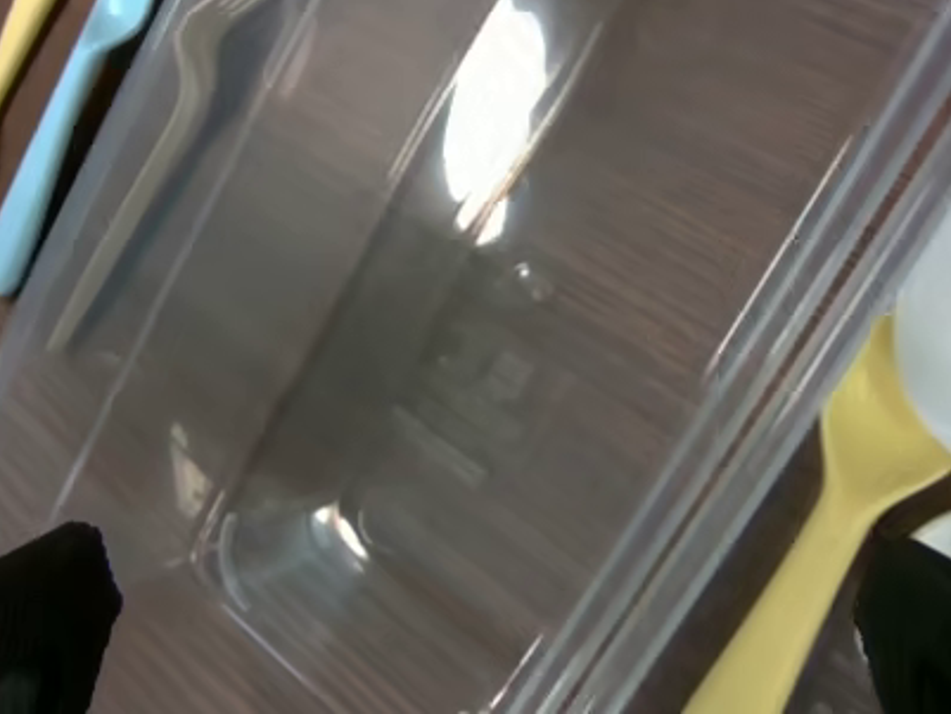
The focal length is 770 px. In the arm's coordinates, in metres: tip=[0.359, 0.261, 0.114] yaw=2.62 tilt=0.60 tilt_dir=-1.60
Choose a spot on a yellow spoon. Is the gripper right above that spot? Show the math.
Yellow spoon: pixel (847, 501)
Spot straight below the gripper: (624, 452)
Error right in the picture ~ 0.054 m
Error up in the picture ~ -0.008 m
Picture right, in the arm's axes = (cos(yaw), sin(yaw)) = (cos(2.62), sin(2.62)) = (-0.867, 0.498)
Picture up, in the arm's axes = (-sin(yaw), cos(yaw)) = (-0.498, -0.867)
Move = error right * picture right + error up * picture up = 0.054 * (-0.867, 0.498) + (-0.008) * (-0.498, -0.867) = (-0.043, 0.034) m
New position = tip + move = (0.359, 0.261) + (-0.043, 0.034) = (0.316, 0.295) m
Length of the move = sqrt((-0.043)**2 + 0.034**2) = 0.055 m
Lined up (within 0.02 m)? 0.055 >= 0.02, so no
